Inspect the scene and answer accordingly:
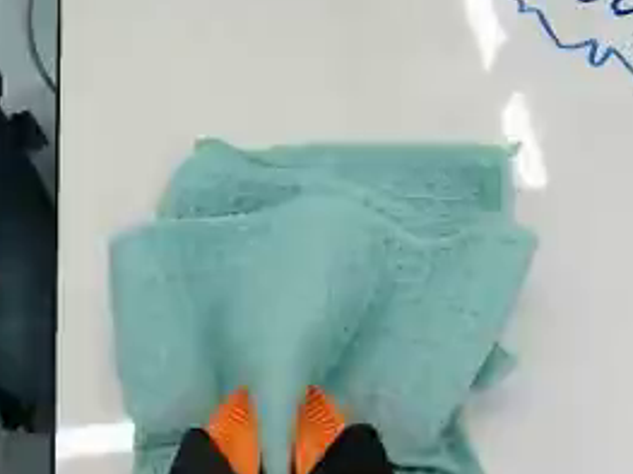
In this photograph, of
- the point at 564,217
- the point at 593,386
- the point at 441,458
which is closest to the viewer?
the point at 441,458

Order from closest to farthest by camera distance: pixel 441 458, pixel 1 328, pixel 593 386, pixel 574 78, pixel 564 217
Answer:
pixel 441 458, pixel 593 386, pixel 564 217, pixel 574 78, pixel 1 328

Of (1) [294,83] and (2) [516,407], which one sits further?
(1) [294,83]

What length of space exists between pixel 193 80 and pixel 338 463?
0.212 metres

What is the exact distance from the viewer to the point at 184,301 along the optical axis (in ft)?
0.686

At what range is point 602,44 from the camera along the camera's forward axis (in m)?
0.293

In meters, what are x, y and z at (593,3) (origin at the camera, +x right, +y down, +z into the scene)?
(0.132, -0.110, 0.305)

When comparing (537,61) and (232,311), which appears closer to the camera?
(232,311)

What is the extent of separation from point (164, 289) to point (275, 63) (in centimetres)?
13.5

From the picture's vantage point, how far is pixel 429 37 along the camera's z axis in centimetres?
29.7

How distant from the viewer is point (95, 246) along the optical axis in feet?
0.805

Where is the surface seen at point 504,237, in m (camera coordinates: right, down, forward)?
(0.071, 0.001, 0.227)

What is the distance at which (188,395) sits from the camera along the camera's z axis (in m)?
0.194

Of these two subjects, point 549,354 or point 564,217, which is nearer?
point 549,354

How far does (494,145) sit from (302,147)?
0.272ft

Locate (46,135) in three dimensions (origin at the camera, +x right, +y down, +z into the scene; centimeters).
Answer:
(-57.7, -21.2, 121.9)

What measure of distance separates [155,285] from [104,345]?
0.120ft

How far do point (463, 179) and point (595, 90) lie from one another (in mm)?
80

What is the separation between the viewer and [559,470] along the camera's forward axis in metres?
0.199

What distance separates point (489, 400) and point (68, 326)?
0.555 feet

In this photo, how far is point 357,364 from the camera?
0.654 ft

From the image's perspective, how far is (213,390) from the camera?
19.3 cm

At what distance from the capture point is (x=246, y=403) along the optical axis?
16.9 cm
